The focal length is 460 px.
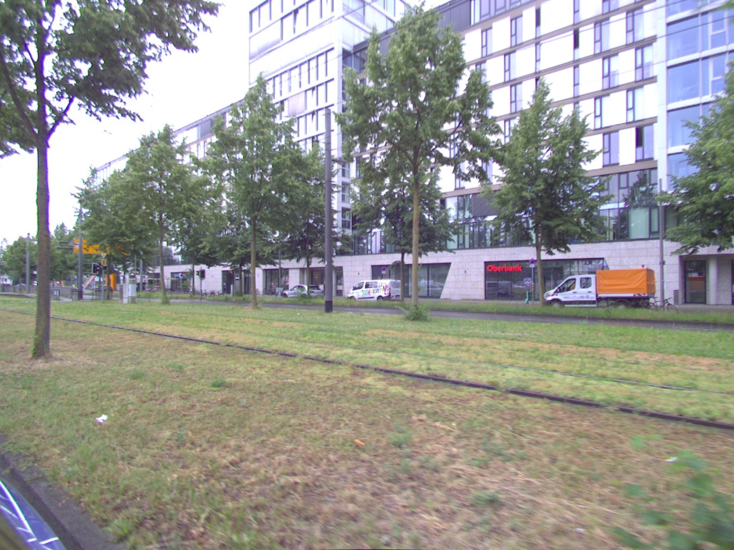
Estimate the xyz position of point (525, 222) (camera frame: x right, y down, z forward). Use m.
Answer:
(8.94, -2.90, 25.52)

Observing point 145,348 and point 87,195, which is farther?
point 87,195

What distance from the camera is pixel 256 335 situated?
12.2m

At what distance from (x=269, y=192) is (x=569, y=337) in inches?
575

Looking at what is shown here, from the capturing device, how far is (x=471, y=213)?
42.9 metres

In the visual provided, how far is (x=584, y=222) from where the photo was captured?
22.9 metres

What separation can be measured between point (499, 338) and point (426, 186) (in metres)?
20.9

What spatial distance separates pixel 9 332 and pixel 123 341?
475cm

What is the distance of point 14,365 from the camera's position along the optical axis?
7.77 m

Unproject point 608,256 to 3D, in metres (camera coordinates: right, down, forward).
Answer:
(18.60, -1.41, 34.78)

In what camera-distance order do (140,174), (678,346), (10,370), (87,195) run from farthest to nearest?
(87,195) → (140,174) → (678,346) → (10,370)

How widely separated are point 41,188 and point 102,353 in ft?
11.2

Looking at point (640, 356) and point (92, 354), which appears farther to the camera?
point (92, 354)

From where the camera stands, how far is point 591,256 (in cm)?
3560

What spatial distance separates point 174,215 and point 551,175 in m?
22.4

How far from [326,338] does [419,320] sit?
5.39 meters

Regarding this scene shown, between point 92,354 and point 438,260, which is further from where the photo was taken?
point 438,260

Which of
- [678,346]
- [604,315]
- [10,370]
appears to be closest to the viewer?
[10,370]

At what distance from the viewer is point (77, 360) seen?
28.1 feet

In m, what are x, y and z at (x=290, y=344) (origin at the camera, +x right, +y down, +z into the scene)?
(-1.68, 1.48, 10.08)

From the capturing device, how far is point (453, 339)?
10958mm

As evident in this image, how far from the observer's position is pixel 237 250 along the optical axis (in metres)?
43.2

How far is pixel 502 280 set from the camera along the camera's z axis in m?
44.5
